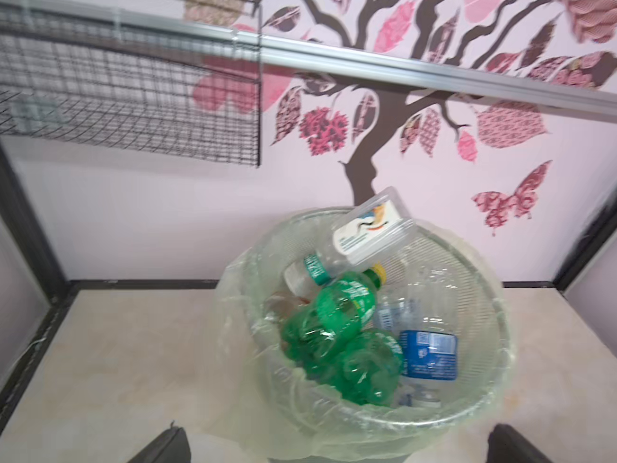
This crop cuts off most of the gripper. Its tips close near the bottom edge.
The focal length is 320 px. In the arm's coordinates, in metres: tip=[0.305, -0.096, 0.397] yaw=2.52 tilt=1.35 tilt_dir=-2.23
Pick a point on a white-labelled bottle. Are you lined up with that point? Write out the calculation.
White-labelled bottle: at (375, 228)
Spot straight below the gripper: below the picture
Gap right in the picture ≈ 0.064 m
Gap up in the picture ≈ 0.252 m
Picture right, in the arm's axes = (cos(yaw), sin(yaw)) = (cos(2.52), sin(2.52)) = (-0.813, 0.582)
Picture up, in the arm's axes = (-sin(yaw), cos(yaw)) = (-0.582, -0.813)
Move = gap right × picture right + gap up × picture up = 0.064 × (-0.813, 0.582) + 0.252 × (-0.582, -0.813) = (-0.199, -0.168) m
Target = tip + move = (0.305, -0.096) + (-0.199, -0.168) = (0.106, -0.264) m
Length of the move = √((-0.199)² + (-0.168)²) = 0.260 m
Lined up (within 0.02 m)? 0.260 ≥ 0.02, so no
